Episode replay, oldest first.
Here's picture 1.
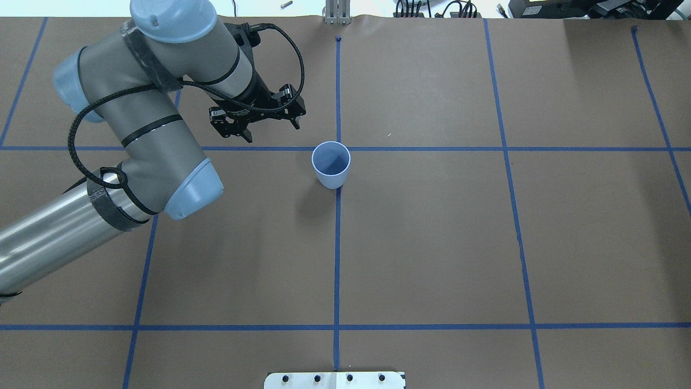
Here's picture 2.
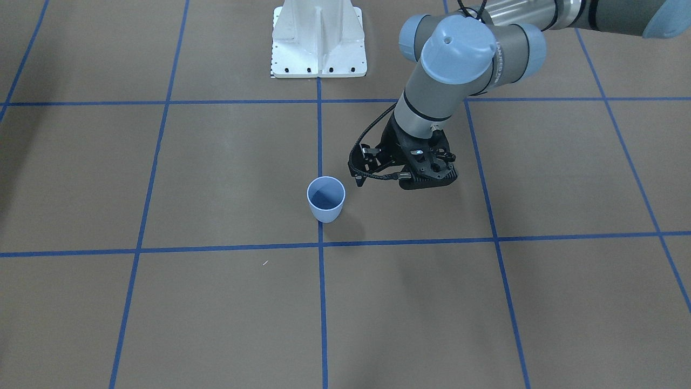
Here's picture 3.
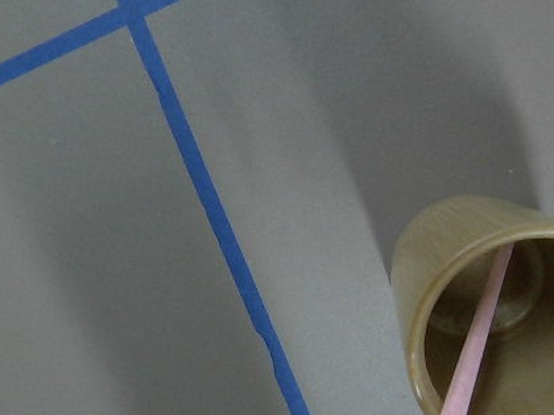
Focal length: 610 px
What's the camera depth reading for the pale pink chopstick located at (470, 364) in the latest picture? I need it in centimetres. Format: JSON {"answer_cm": 20.7}
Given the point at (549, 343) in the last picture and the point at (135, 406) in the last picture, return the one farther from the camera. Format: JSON {"answer": "point at (135, 406) in the last picture"}
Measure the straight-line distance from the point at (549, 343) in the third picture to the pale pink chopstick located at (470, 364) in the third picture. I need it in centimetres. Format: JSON {"answer_cm": 7.1}
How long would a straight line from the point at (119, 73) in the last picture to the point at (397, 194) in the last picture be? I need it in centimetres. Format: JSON {"answer_cm": 15.8}
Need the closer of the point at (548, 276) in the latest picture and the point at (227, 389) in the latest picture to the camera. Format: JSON {"answer": "point at (548, 276) in the latest picture"}
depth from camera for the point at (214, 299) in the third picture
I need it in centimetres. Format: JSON {"answer_cm": 33.2}
